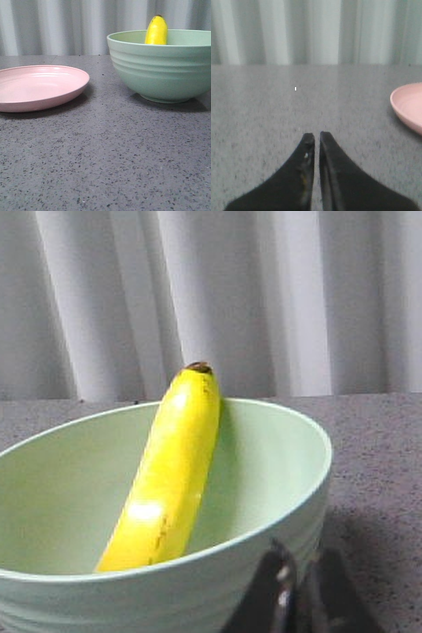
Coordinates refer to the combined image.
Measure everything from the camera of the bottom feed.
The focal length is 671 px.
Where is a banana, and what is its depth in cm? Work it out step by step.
Position in the image: (168, 477)
Opposite edges: (141, 463), (205, 488)
Size in pixels = √((205 - 141)² + (488 - 463)²) = 69 px
Actual size ≈ 4.1 cm
Depth = focal length · actual size / size in pixels = 671 · 4.1 / 69 = 39.9 cm
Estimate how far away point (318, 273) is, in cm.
67.2
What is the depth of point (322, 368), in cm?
71.4
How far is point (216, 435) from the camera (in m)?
0.425
